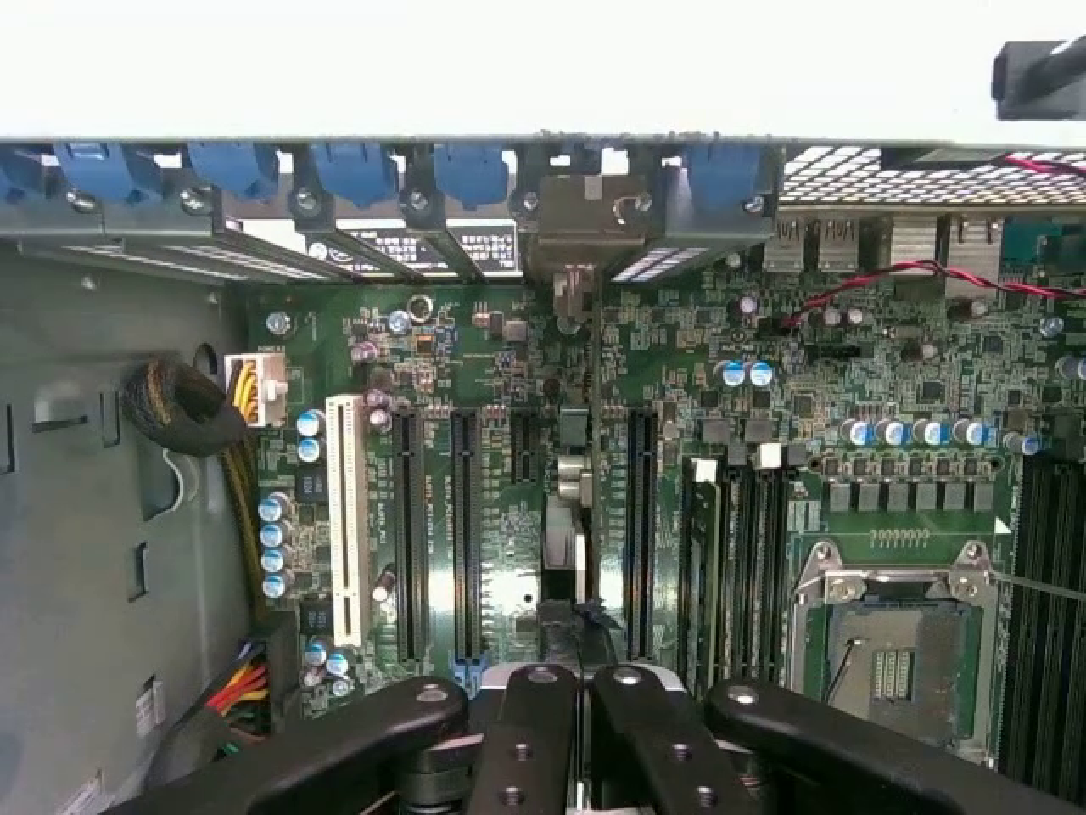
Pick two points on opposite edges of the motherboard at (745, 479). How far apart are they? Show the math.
Real span: about 27.4 cm
Opposite edges: (259, 444), (1021, 499)
Span in pixels = sqrt((1021 - 259)^2 + (499 - 444)^2) = 764 px
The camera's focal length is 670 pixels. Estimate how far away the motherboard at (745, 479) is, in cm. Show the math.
Distance from the camera = focal length * real span / span in pixels = 670 * 27.4 / 764 = 24.0 cm
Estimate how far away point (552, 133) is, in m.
0.080
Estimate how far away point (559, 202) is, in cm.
12.0
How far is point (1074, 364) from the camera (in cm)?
23.4
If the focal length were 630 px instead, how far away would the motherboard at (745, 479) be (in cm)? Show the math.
Distance from the camera = focal length * real span / span in pixels = 630 * 27.4 / 764 = 22.6 cm
